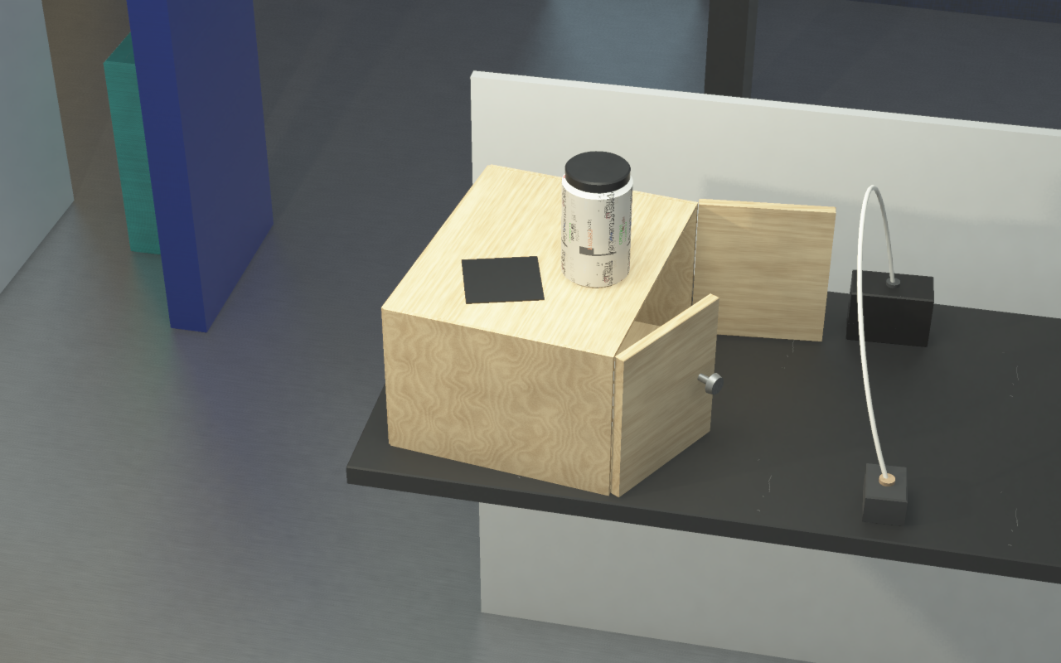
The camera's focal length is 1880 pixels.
Which of these two is further from the camera: the surface at (x=3, y=148), the jar seen at (x=596, y=219)?
=> My answer is the surface at (x=3, y=148).
Straight-line distance, the surface at (x=995, y=573) to the jar seen at (x=596, y=219)? No need to be exact.
=> Straight line: 2 ft.
does the camera sit more than 6 ft from the tile seen at (x=502, y=280)
=> yep
Let me know the depth of the surface at (x=569, y=306). No need to be exact.
=> The camera is 8 ft from the surface at (x=569, y=306).
From the camera's viewpoint, is the surface at (x=755, y=326) closer in than the surface at (x=501, y=511)?
=> yep
please estimate depth for the surface at (x=727, y=341)
No need to be exact.
=> Looks like 8 ft.
What's the distance to the surface at (x=995, y=573) from the camera position? No need to be exact.
=> About 7 ft.
